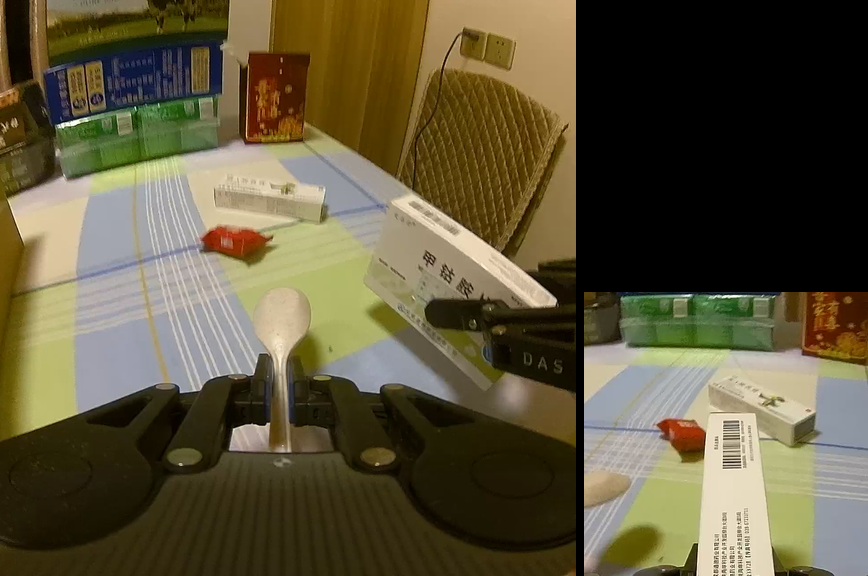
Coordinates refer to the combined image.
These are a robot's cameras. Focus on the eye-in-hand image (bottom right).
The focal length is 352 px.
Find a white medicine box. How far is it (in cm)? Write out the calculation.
Position in the image: (733, 520)
Edge pixels: (699, 530), (770, 530)
Size in pixels = 770 − 699 = 71 px
True size ≈ 2.2 cm
Distance from the camera = focal length × true size / size in pixels = 352 × 2.2 / 71 = 10.9 cm
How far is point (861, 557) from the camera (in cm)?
23.5
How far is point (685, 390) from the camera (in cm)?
44.5
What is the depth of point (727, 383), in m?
0.396
